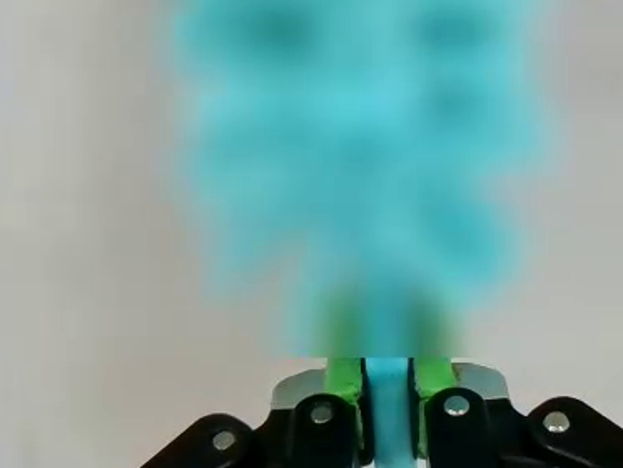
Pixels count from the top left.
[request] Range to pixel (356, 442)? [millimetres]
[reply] 107 millimetres.
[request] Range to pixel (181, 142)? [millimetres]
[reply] 365 millimetres.
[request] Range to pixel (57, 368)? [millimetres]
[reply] 415 millimetres.
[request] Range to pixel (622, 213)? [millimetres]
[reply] 372 millimetres.
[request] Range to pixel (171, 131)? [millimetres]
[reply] 362 millimetres.
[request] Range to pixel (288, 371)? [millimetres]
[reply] 408 millimetres.
